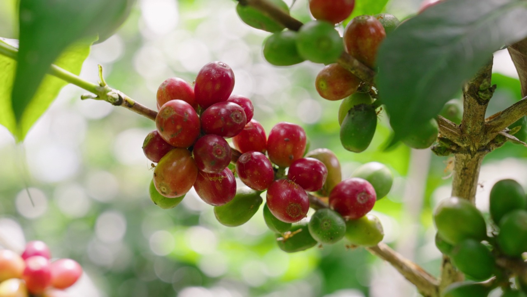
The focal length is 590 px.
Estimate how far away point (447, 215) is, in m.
0.162
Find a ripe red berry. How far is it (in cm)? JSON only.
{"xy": [364, 38], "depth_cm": 16.6}
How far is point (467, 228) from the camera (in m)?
0.160
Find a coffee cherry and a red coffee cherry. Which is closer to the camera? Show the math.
Coffee cherry: pixel (459, 221), depth ≈ 16.1 cm
Red coffee cherry: pixel (352, 197), depth ≈ 19.7 cm
Comparison: 16.1 < 19.7
Closer: coffee cherry
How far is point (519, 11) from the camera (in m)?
0.136
